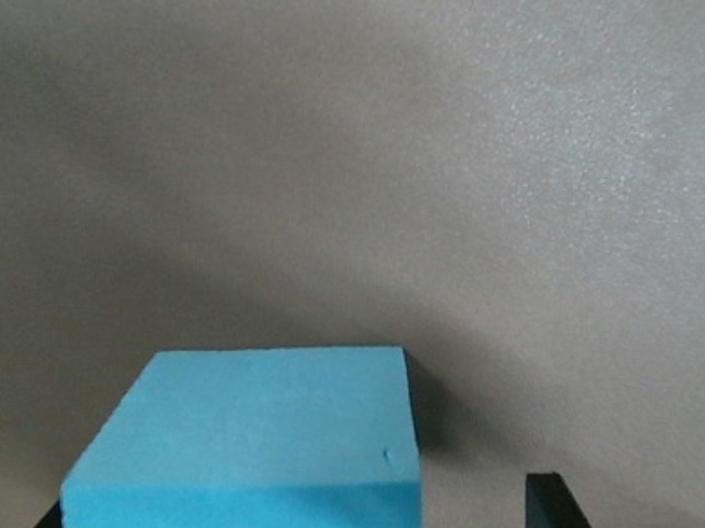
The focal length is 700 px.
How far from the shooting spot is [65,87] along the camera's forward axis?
0.16 m

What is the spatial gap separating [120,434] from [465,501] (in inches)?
3.62

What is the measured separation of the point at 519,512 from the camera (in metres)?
0.18

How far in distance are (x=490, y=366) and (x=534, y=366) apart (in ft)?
0.04

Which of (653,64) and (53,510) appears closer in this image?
(53,510)

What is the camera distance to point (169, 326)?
0.17 meters

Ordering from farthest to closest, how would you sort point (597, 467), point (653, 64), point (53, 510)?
point (597, 467)
point (653, 64)
point (53, 510)

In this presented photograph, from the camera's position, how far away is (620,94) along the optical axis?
6.13 inches

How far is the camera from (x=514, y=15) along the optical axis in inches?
5.97

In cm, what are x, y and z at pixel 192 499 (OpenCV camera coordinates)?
(-2.6, 3.9, 11.7)

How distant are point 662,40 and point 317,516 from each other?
123mm

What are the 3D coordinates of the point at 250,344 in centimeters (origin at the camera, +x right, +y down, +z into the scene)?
(-2.5, 1.9, 17.3)

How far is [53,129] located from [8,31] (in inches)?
0.92

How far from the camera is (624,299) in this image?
168 millimetres

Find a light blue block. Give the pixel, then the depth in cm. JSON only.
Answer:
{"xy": [246, 518], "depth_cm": 11.7}

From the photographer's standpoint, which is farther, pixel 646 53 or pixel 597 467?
pixel 597 467

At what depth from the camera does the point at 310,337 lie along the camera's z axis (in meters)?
0.17

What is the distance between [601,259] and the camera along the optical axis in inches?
6.51
